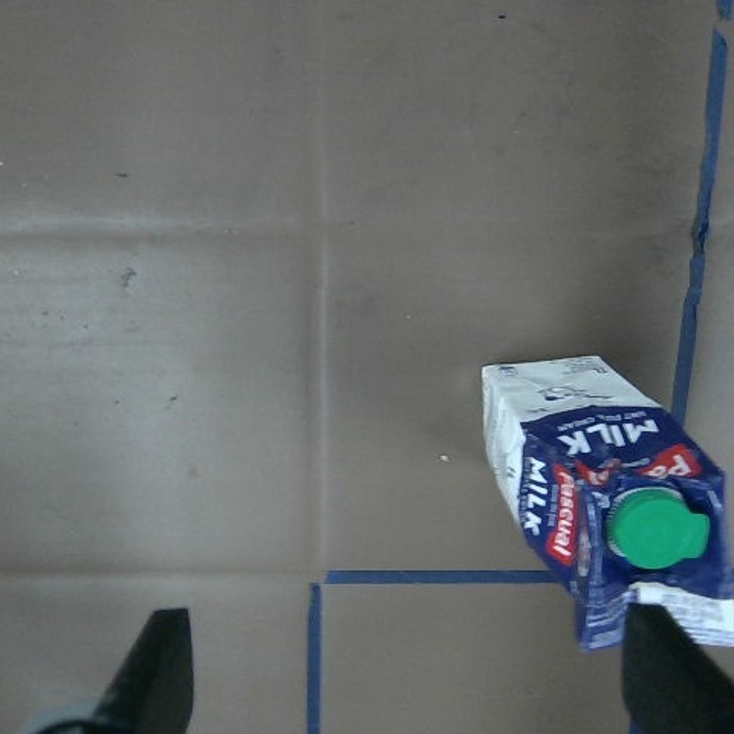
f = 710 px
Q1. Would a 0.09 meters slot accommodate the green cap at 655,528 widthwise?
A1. yes

